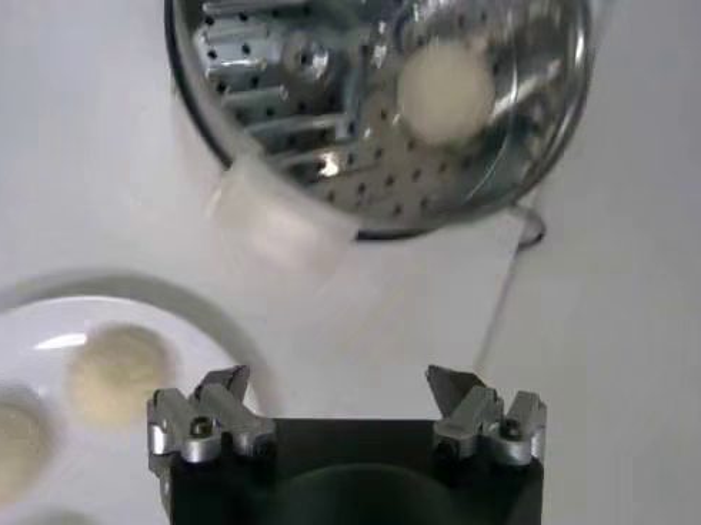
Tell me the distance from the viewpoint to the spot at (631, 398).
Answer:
564mm from the camera.
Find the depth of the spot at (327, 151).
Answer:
Maybe 342mm.
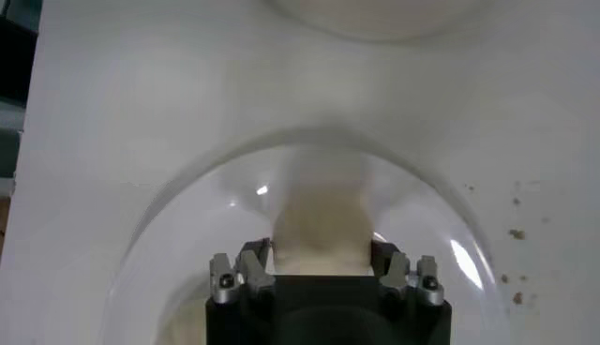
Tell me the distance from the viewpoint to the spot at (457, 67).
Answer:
314mm from the camera.
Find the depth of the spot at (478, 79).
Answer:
Maybe 314mm.
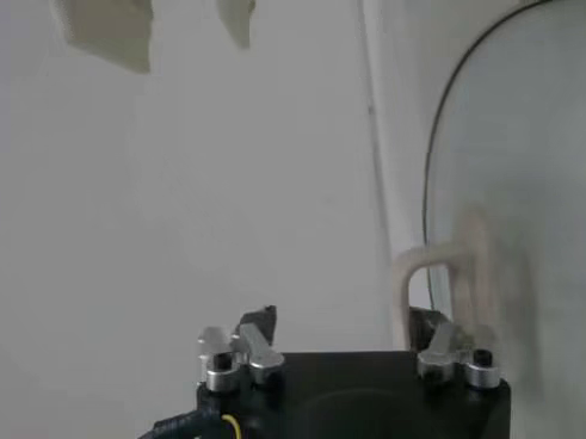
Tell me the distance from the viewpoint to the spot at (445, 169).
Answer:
278mm from the camera.
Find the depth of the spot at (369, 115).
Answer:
Maybe 484mm.
